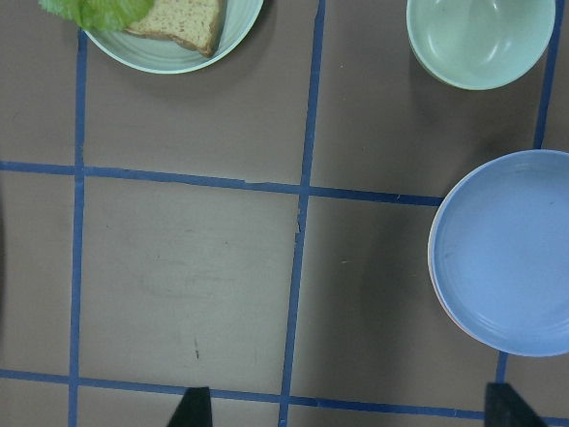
Prompt: Alignment to the blue plate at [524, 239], two components please: lateral and vertical. Use metres.
Response: 0.216 metres to the right, 0.015 metres up

Prompt: How far ahead, along the approach direction, is the blue plate from the gripper fingers? Use metres.
Response: 0.331 metres

